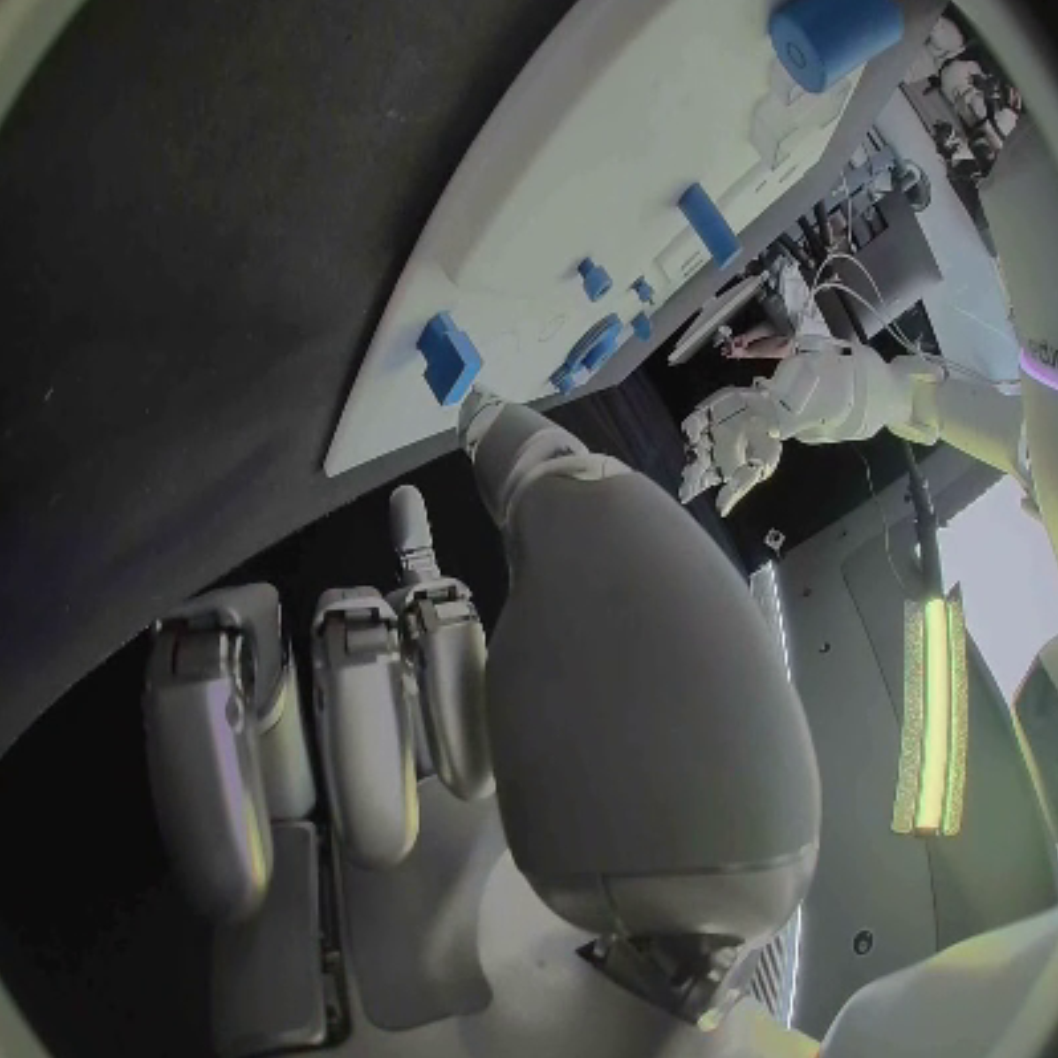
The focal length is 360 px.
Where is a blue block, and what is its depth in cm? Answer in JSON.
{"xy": [454, 361], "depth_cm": 13.1}
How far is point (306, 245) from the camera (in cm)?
7.2
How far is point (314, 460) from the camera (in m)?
0.166
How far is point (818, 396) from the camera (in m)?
0.306
